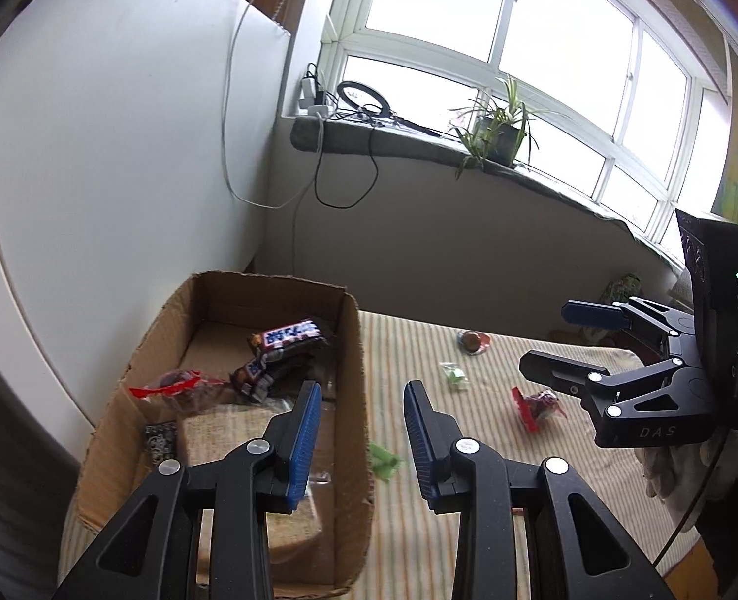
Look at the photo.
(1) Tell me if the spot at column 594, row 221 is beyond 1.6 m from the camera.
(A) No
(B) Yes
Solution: (A)
